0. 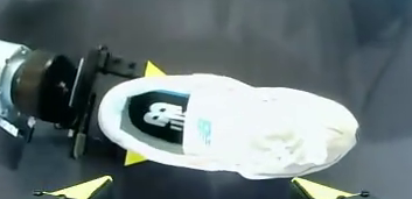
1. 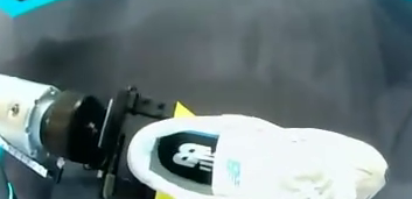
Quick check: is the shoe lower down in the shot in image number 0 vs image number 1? No
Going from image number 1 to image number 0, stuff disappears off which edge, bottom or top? Top
